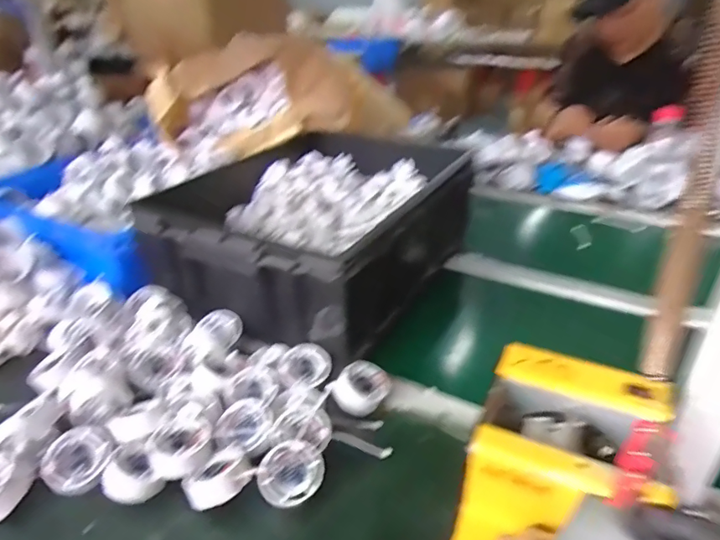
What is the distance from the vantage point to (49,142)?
102.1 cm

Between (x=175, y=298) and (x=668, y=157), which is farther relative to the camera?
(x=668, y=157)

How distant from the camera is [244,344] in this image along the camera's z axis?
0.660 m

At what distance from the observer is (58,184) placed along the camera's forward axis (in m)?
0.947

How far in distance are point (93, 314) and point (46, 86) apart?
2.420 feet

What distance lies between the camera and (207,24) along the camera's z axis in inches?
83.66

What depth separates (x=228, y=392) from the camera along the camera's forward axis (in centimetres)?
57.0

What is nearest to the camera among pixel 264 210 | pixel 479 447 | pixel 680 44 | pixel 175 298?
pixel 479 447

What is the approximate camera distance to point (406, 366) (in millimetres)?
749

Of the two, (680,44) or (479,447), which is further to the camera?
(680,44)

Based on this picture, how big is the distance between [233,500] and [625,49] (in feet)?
4.990

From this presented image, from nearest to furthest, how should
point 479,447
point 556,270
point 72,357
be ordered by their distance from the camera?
point 479,447, point 72,357, point 556,270

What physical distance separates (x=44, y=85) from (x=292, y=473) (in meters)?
1.109

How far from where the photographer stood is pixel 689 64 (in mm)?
1370

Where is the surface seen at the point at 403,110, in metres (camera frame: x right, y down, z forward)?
(0.122, -0.449, 1.411)

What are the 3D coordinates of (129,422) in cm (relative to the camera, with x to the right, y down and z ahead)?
(-24.1, 15.9, 52.5)

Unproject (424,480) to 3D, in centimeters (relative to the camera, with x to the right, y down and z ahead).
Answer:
(6.1, 19.8, 47.2)

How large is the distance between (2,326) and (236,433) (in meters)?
0.409

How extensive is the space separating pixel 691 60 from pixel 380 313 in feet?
4.159

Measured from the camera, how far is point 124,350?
0.628m

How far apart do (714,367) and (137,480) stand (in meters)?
0.502

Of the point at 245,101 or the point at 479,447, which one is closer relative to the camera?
the point at 479,447

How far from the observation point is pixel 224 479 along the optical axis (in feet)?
1.487
